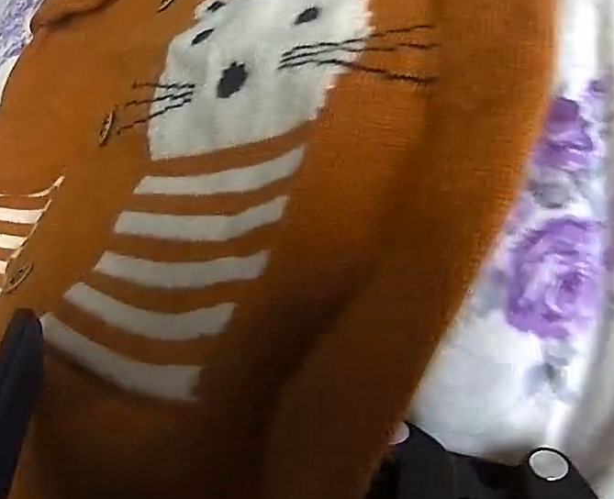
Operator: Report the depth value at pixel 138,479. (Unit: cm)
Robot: 10.5cm
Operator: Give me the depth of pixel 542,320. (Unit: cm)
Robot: 10.2cm
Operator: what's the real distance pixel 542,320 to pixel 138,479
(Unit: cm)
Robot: 8.5cm
